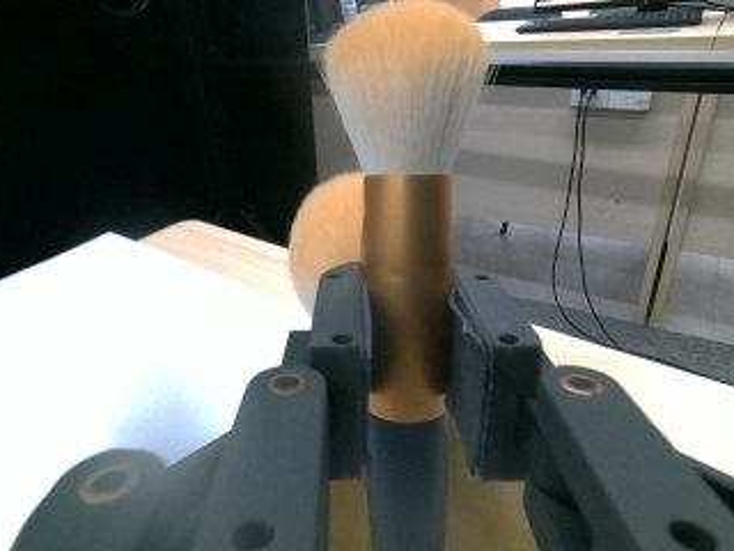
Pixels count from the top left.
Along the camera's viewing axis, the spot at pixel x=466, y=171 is 1476 millimetres out.
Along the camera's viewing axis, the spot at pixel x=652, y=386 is 322 millimetres out.
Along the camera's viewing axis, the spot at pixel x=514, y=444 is 77 millimetres out.
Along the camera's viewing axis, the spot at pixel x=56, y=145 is 1261 millimetres out.
